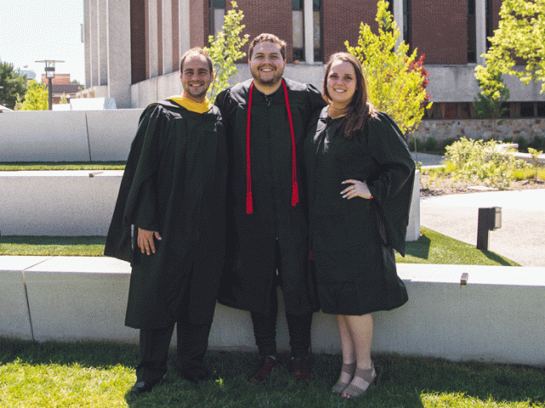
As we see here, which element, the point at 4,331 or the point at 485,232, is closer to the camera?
the point at 4,331

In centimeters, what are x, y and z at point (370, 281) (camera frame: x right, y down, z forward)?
(53, 42, 294)

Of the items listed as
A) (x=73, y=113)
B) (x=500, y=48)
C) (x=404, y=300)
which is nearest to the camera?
(x=404, y=300)

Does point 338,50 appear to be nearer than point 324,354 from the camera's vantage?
No

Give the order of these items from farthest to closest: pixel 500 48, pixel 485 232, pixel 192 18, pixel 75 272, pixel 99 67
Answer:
pixel 99 67 → pixel 192 18 → pixel 500 48 → pixel 485 232 → pixel 75 272

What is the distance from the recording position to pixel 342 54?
9.78 ft

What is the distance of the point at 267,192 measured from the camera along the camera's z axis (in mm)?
3086

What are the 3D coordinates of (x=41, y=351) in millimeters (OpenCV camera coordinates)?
(-1554, 993, 3652)

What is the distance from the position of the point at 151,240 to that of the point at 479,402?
2006 millimetres

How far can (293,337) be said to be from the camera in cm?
326

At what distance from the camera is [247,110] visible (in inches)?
124

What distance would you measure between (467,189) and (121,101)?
74.2 feet

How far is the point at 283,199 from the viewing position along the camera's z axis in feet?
10.1

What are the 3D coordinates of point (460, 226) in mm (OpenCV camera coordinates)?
(2550, 306, 7379)

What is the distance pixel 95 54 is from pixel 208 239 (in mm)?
38850

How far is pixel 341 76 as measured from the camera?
2.93m

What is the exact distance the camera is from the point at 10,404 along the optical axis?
2990 mm

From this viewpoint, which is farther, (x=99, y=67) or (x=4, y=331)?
(x=99, y=67)

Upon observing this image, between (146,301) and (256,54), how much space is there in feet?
5.01

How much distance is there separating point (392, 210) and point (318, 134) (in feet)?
1.91

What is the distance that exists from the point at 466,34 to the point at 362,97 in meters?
24.4

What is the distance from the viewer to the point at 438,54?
969 inches

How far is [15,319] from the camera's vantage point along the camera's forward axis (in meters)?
3.81
